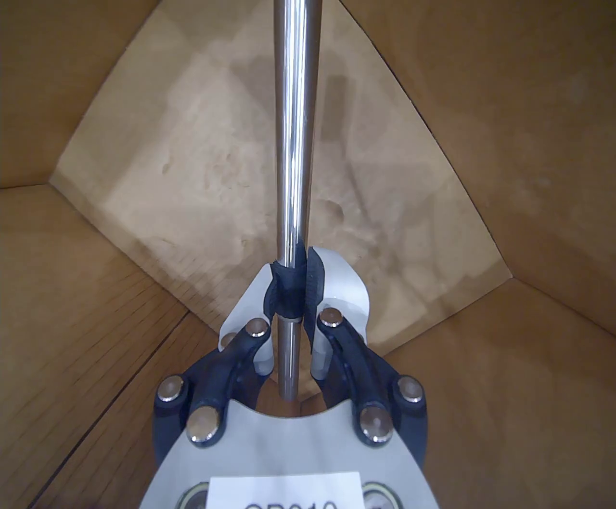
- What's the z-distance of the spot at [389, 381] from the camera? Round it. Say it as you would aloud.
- seven centimetres
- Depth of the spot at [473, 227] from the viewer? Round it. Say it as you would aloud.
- seventeen centimetres
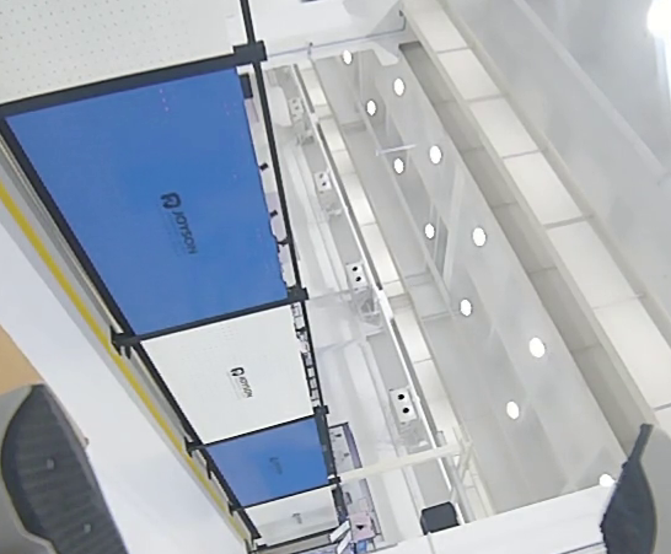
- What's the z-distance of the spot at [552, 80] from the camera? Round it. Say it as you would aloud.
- six hundred seventy-three centimetres
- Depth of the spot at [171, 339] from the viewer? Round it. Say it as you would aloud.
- three hundred fifty-three centimetres
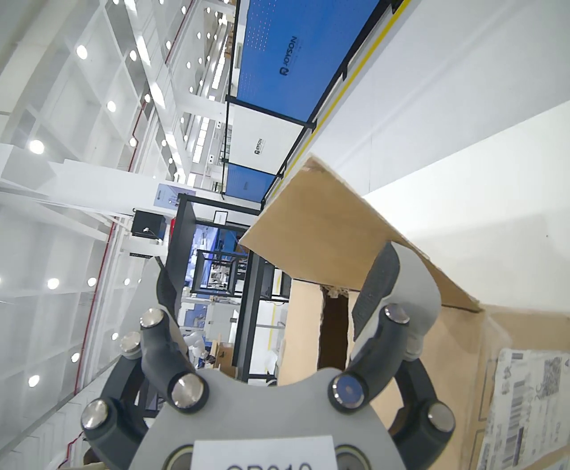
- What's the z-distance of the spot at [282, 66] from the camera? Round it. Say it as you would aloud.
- two hundred twenty-one centimetres
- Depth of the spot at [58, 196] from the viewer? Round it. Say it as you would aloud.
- three hundred four centimetres
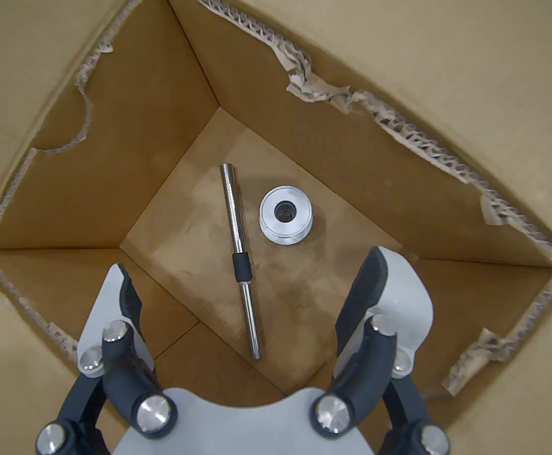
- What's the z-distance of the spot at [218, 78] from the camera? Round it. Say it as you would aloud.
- twenty-two centimetres
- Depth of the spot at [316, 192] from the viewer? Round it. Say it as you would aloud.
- twenty-nine centimetres
